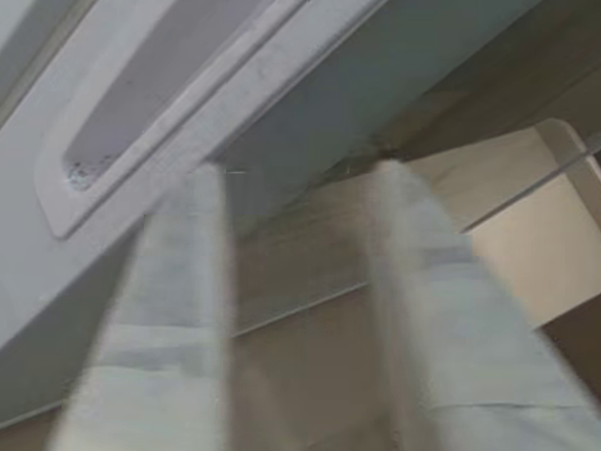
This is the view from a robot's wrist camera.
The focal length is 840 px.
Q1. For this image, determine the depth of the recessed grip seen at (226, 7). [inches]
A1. Approximately 5.4 in.

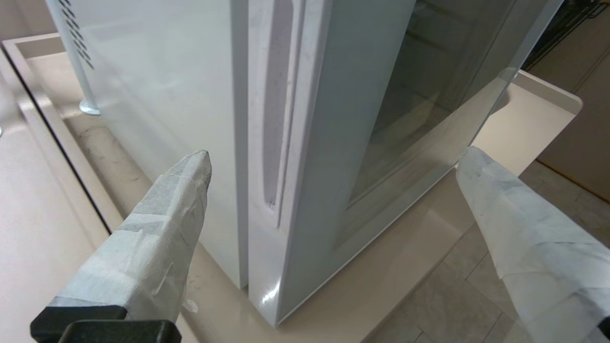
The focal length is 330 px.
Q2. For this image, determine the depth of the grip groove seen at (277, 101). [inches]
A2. Approximately 6.1 in.

